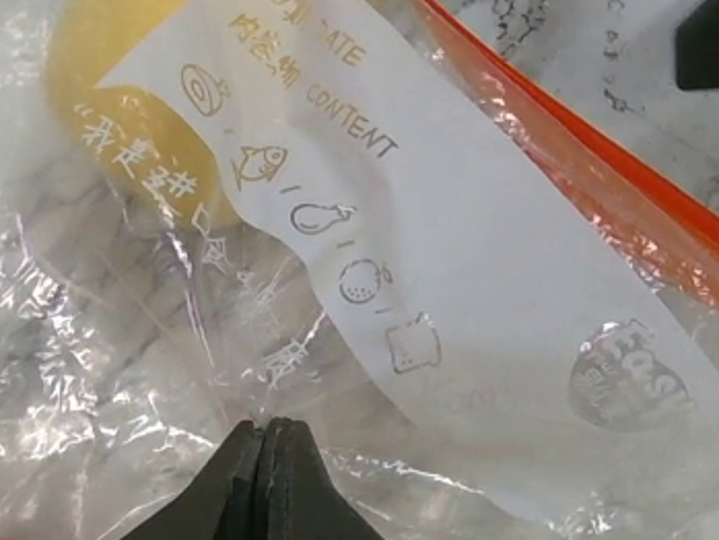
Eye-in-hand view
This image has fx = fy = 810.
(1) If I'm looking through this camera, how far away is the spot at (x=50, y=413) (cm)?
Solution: 20.1 cm
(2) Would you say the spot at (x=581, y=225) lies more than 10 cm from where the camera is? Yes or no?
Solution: yes
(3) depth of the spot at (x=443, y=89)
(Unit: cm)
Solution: 16.0 cm
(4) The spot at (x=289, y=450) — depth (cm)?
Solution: 12.1 cm
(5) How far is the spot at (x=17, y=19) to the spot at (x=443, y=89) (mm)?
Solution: 141 mm
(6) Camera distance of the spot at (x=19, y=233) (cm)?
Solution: 21.5 cm
